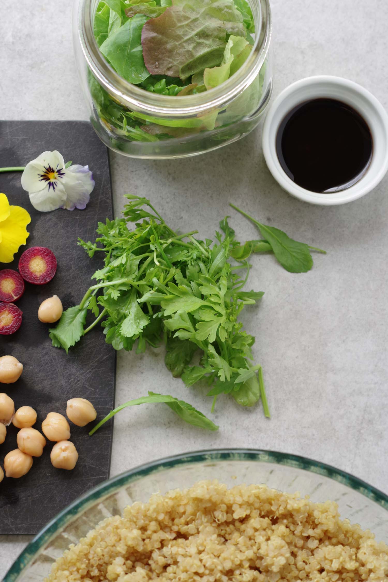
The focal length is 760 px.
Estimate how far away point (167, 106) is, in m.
0.322
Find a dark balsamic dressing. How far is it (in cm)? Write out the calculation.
Location: (324, 146)
Edges: (281, 122), (368, 167)
Size in pixels = sqrt((368 - 281)^2 + (167 - 122)^2) = 98 px
Physical size: about 4.8 cm
Depth = focal length * physical size / size in pixels = 760 * 4.8 / 98 = 37.2 cm
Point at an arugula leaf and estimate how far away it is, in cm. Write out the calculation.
Location: (173, 404)
Edges: (111, 410), (218, 426)
Size in pixels = sqrt((218 - 111)^2 + (426 - 410)^2) = 108 px
Physical size: about 5.2 cm
Depth = focal length * physical size / size in pixels = 760 * 5.2 / 108 = 36.6 cm
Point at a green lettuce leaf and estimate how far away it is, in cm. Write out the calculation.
Location: (127, 50)
Edges: (127, 20), (129, 82)
Size in pixels = sqrt((129 - 127)^2 + (82 - 20)^2) = 62 px
Physical size: about 2.6 cm
Depth = focal length * physical size / size in pixels = 760 * 2.6 / 62 = 31.9 cm
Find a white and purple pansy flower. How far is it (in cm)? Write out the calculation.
Location: (56, 183)
Edges: (22, 174), (90, 191)
Size in pixels = sqrt((90 - 22)^2 + (191 - 174)^2) = 70 px
Physical size: about 3.5 cm
Depth = focal length * physical size / size in pixels = 760 * 3.5 / 70 = 38.0 cm
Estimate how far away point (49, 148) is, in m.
0.384
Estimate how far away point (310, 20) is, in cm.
39.3
